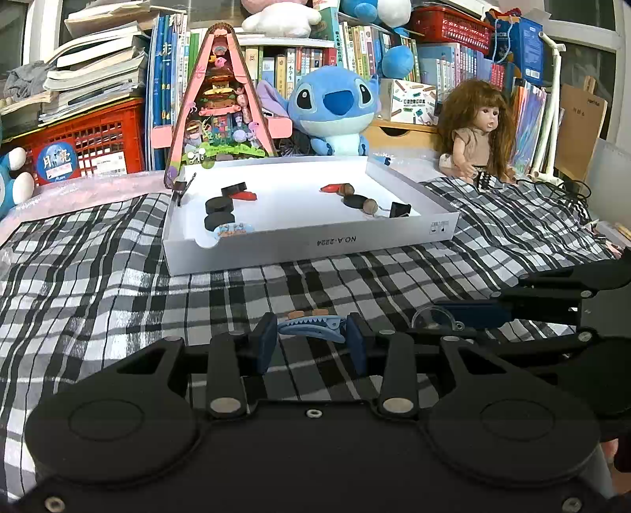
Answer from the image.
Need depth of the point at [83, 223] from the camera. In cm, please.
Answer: 28.6 cm
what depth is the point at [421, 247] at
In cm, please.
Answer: 28.6 cm
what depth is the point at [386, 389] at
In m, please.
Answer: 0.067 m
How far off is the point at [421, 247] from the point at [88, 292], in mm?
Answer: 316 mm
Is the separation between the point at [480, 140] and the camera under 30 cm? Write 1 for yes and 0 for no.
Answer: 0
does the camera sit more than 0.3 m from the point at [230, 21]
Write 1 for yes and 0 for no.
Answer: 1
